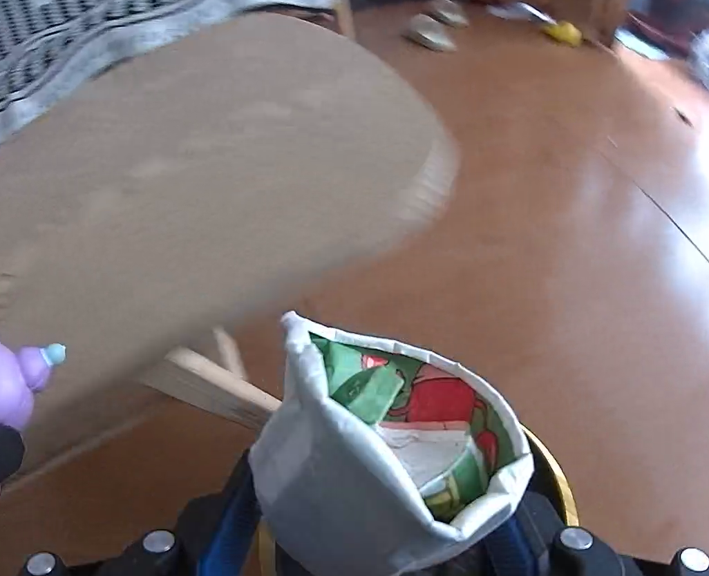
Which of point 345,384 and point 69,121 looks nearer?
point 345,384

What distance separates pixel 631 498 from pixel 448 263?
1.613 feet

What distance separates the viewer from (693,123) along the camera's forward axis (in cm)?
100.5

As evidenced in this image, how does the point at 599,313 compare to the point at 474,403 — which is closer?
the point at 474,403

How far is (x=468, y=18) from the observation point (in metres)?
1.55

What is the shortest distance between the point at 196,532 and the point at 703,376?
792 mm

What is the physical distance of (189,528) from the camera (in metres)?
0.07

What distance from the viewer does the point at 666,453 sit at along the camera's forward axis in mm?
479

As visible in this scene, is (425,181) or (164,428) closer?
(425,181)

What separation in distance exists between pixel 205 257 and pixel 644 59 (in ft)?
6.50

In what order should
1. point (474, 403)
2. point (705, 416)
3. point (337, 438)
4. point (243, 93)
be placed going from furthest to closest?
point (705, 416) → point (243, 93) → point (474, 403) → point (337, 438)

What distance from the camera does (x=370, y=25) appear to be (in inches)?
61.36

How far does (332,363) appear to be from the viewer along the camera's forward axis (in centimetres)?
8.6

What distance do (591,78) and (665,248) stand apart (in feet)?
2.64

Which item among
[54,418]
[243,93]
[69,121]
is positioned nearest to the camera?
[54,418]

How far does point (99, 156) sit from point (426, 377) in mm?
340

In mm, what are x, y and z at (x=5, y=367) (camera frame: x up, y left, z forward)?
(-21, 120, 107)

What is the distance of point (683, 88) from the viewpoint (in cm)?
116.1

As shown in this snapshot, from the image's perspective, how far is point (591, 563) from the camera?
0.185 feet

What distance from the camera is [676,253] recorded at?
69.6 cm

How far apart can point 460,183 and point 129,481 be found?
2.753 ft

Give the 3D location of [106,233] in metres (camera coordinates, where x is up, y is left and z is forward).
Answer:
(0.039, 0.154, 0.232)

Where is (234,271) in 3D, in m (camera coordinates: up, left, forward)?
(0.009, 0.056, 0.193)
